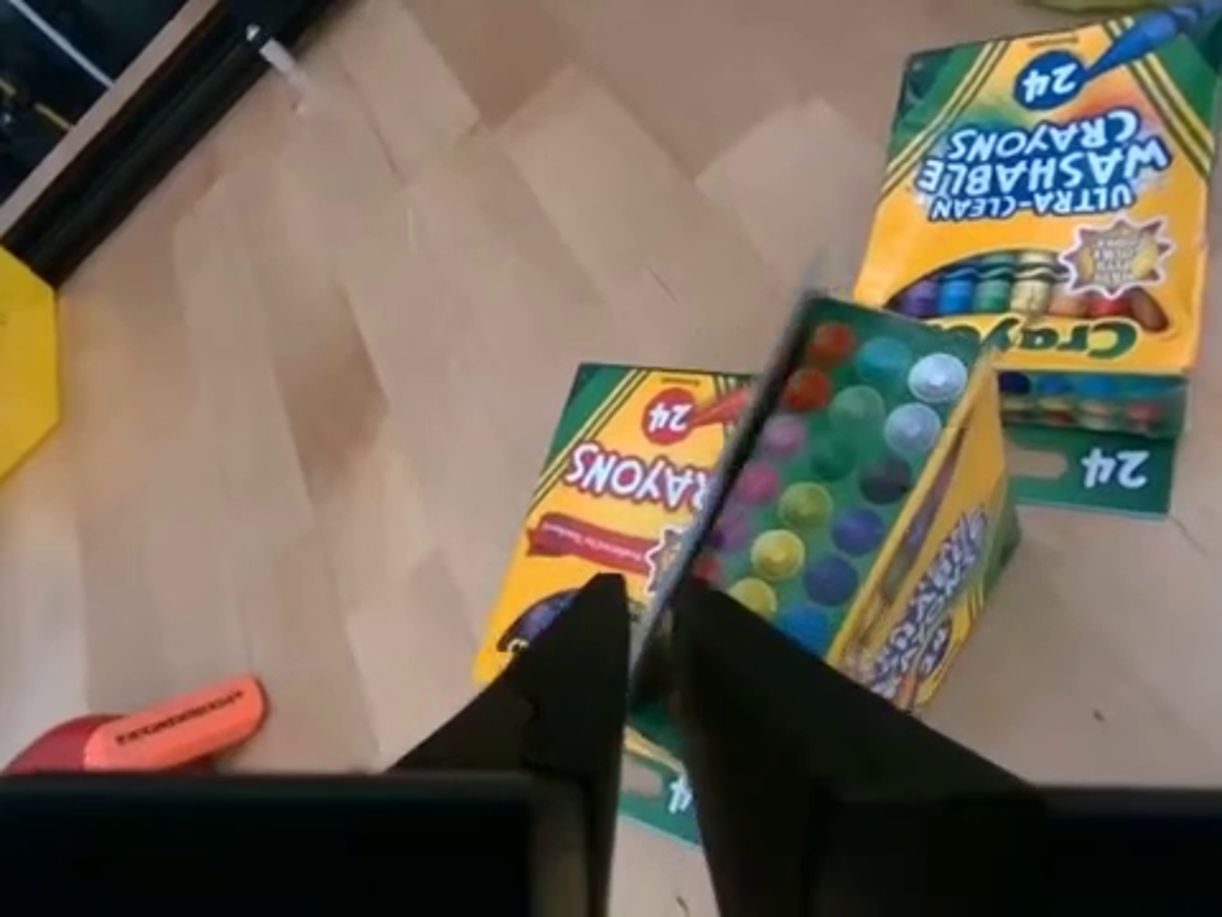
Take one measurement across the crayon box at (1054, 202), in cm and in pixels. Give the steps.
True span ≈ 7.1 cm
Opposite edges: (884, 182), (1205, 221)
Apparent span = √((1205 − 884)² + (221 − 182)²) = 323 px
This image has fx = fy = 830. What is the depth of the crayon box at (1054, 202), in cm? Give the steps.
Distance from the camera = focal length × true span / apparent span = 830 × 7.1 / 323 = 18.2 cm
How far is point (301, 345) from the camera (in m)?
0.37
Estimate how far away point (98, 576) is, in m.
0.39
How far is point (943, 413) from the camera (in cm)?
11.2
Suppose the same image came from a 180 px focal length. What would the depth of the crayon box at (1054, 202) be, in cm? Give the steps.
Distance from the camera = focal length × true span / apparent span = 180 × 7.1 / 323 = 4.0 cm
